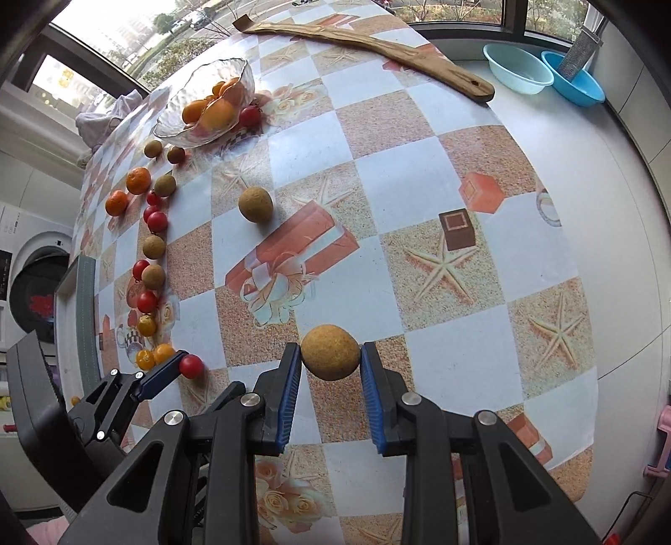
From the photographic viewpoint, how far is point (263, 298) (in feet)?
0.586

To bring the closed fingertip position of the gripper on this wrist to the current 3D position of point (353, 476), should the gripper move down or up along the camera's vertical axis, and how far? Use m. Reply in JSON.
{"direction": "down", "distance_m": 0.090}

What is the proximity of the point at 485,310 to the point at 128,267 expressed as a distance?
0.362 meters

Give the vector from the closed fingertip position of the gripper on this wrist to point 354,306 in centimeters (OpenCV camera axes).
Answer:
(1.4, -2.4, 2.9)

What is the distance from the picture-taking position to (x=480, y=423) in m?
0.060

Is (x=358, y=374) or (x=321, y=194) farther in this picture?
(x=321, y=194)

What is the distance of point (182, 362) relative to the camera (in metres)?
0.177

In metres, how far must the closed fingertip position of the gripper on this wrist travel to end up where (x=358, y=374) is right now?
0.032

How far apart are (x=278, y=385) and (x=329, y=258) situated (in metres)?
0.100

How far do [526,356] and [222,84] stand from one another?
0.389 meters

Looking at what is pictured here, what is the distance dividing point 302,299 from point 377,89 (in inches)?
7.62

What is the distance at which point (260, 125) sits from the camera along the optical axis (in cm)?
21.1

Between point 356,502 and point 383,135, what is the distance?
267 millimetres

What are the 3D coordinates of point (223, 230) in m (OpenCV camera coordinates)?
(-0.089, -0.047, 0.201)

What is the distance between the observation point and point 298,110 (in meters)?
0.199

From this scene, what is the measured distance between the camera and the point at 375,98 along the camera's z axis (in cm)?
17.7

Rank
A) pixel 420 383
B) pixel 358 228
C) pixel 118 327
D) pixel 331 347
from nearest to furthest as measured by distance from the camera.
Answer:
pixel 331 347 < pixel 420 383 < pixel 358 228 < pixel 118 327

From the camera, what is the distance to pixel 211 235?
205 mm

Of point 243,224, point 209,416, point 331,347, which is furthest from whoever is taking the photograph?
point 243,224

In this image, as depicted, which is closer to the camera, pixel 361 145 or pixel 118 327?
pixel 361 145

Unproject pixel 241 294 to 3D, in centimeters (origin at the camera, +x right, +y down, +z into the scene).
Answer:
(-6.5, 0.6, 18.5)

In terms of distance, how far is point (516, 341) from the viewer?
120mm

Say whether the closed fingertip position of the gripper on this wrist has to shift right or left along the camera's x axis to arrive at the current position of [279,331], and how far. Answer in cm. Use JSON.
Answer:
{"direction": "left", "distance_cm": 3.5}

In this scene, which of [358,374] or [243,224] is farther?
[243,224]

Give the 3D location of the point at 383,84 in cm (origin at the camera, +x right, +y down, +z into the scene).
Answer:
(4.9, -18.2, 17.6)

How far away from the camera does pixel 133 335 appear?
0.745 feet

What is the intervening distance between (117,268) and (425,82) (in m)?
0.412
